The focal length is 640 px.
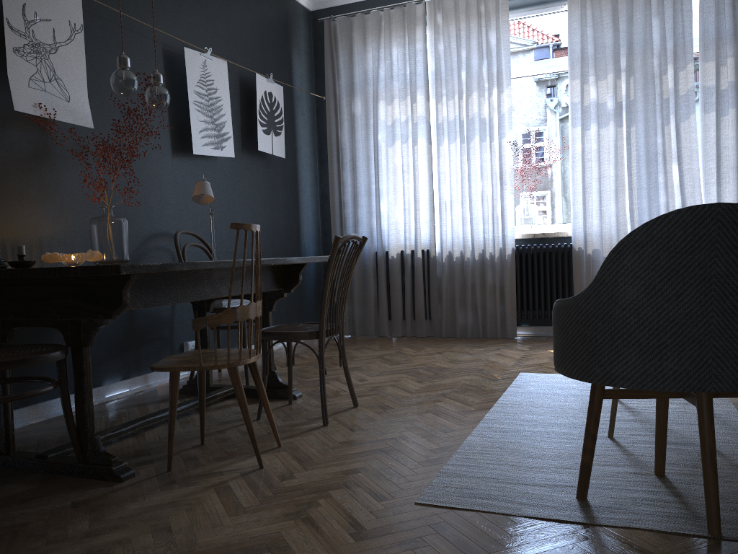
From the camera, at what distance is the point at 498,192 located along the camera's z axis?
16.8 feet

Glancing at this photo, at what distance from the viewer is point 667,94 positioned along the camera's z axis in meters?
4.56

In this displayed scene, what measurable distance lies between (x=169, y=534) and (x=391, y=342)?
11.7 ft

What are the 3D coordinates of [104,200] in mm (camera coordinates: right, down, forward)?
(-1305, -425, 3148)

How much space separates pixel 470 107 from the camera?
16.8 ft

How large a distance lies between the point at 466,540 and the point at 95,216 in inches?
106

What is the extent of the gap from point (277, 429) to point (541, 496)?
1229 mm

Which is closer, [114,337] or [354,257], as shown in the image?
[354,257]

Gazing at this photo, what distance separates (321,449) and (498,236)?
3.14m

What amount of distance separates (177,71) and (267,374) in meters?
2.25

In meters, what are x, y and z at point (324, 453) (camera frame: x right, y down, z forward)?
(-0.16, 0.61, 2.35)

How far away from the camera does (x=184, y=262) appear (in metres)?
2.14

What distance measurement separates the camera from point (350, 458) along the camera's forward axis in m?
2.28

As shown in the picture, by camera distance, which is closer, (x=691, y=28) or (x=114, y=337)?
(x=114, y=337)

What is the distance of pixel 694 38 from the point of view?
4845 millimetres

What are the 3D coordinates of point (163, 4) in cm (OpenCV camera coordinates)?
(-127, -174, 395)

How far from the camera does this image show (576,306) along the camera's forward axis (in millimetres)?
1734

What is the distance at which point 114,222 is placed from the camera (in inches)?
122

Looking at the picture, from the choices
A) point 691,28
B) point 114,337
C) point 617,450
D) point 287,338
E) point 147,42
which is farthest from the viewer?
point 691,28

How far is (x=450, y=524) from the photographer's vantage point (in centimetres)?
170

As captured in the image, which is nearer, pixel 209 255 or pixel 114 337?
pixel 114 337

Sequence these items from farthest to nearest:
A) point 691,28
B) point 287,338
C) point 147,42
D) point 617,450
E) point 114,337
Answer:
1. point 691,28
2. point 147,42
3. point 114,337
4. point 287,338
5. point 617,450

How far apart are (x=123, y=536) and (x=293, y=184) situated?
405 cm
